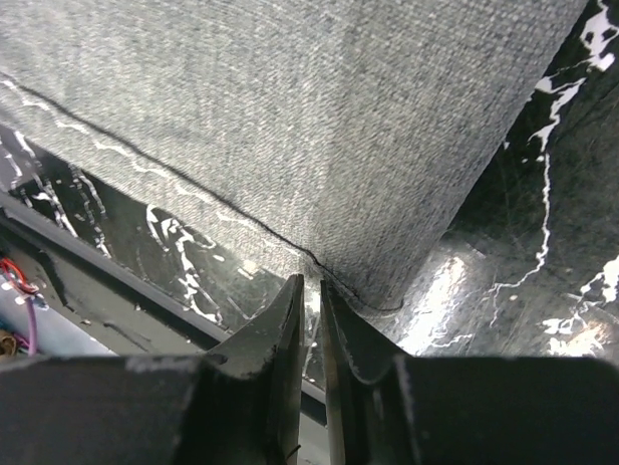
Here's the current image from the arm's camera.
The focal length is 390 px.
The distance between the lens and point 0,181 is 29.5 centimeters.
The distance between the lens and point 13,352 is 62.1 centimeters.
The distance between the lens and point 522,91 is 9.0 centimeters.
The distance between the lens and point 16,46 is 17.5 centimeters.
